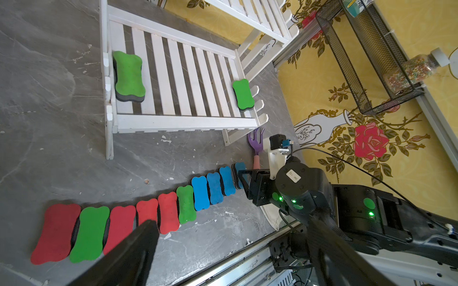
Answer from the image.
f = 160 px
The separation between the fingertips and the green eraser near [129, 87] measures 23 cm.
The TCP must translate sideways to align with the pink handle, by 9 cm right.
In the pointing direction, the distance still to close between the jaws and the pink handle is 38 cm.
